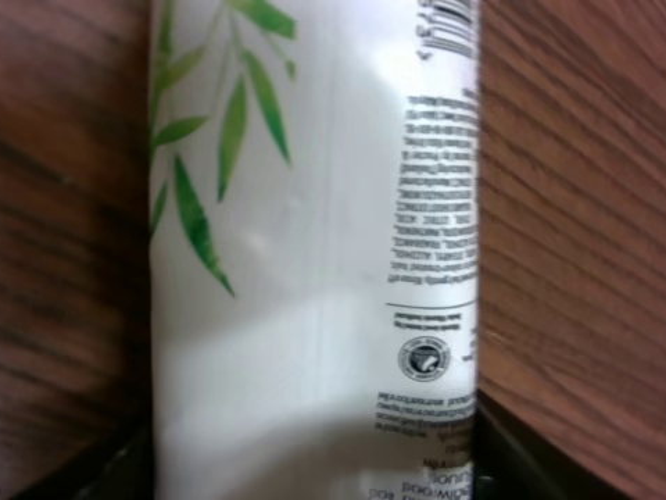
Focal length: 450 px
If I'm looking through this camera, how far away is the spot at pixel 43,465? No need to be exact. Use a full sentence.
Seen from the camera, the spot at pixel 43,465 lies at a depth of 4 in.

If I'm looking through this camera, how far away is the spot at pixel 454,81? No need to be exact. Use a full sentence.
Seen from the camera, the spot at pixel 454,81 lies at a depth of 3 in.

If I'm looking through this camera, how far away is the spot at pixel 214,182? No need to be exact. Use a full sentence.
Seen from the camera, the spot at pixel 214,182 lies at a depth of 3 in.

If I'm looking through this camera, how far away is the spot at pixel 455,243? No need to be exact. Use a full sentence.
Seen from the camera, the spot at pixel 455,243 lies at a depth of 3 in.

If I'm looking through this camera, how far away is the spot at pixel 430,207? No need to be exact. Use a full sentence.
Seen from the camera, the spot at pixel 430,207 lies at a depth of 3 in.

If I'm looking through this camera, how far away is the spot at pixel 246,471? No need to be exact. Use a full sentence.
Seen from the camera, the spot at pixel 246,471 lies at a depth of 3 in.

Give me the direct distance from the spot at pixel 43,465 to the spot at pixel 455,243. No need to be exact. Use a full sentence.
The Euclidean distance from the spot at pixel 43,465 to the spot at pixel 455,243 measures 4 in.

